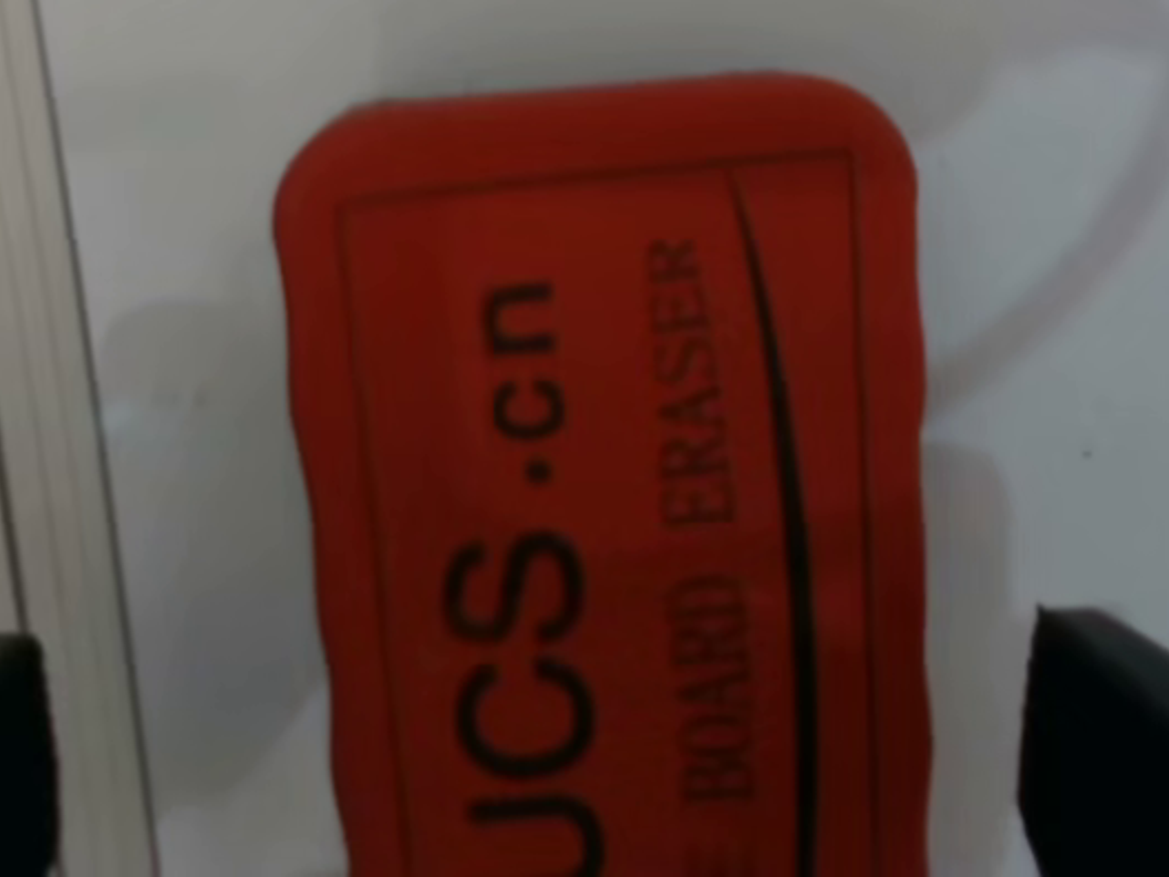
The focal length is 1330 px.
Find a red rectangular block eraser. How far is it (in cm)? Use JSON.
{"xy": [605, 481], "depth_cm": 11.9}
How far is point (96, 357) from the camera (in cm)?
13.7
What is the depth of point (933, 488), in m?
0.142
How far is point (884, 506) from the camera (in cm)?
12.1
